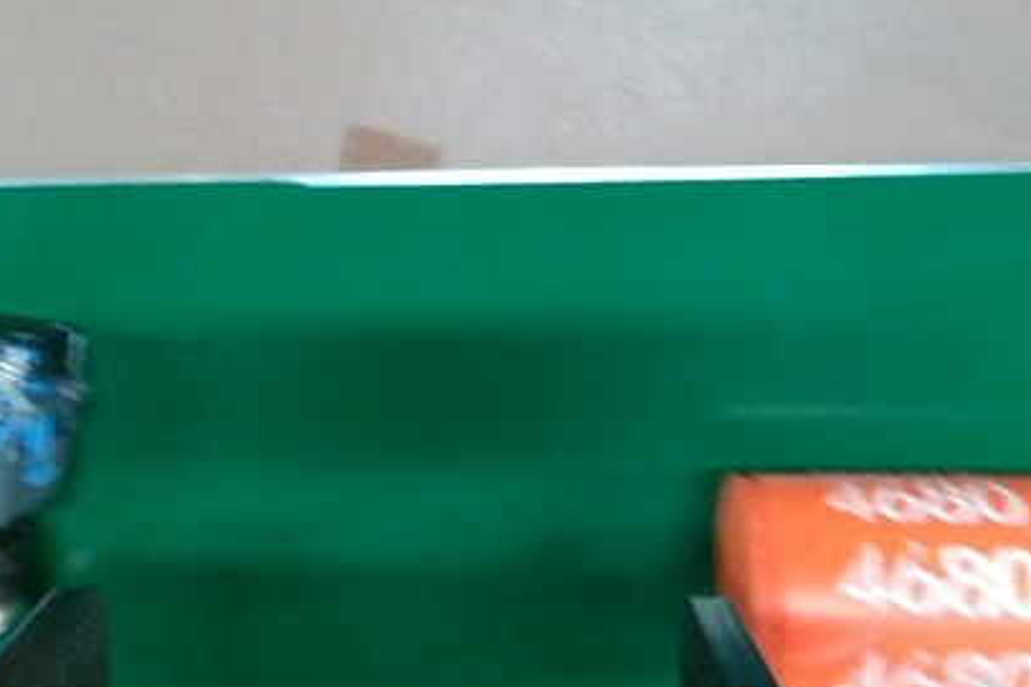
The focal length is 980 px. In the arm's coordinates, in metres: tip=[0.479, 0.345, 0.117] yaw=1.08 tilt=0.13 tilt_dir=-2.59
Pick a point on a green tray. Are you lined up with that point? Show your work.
Green tray: pixel (414, 434)
Going straight down, the gripper lands at: (443, 518)
Gap right in the image ≈ -0.006 m
Gap up in the image ≈ 0.020 m
Image right, in the arm's axes = (cos(yaw), sin(yaw)) = (cos(1.08), sin(1.08)) = (0.471, 0.882)
Image up, in the arm's axes = (-sin(yaw), cos(yaw)) = (-0.882, 0.471)
Move = gap right * image right + gap up * image up = -0.006 * (0.471, 0.882) + 0.020 * (-0.882, 0.471) = (-0.020, 0.004) m
New position = tip + move = (0.479, 0.345) + (-0.020, 0.004) = (0.459, 0.349) m
Distance to move = sqrt((-0.020)^2 + 0.004^2) = 0.02040 m
Lined up (within 0.02 m)? 0.02040 >= 0.02, so no
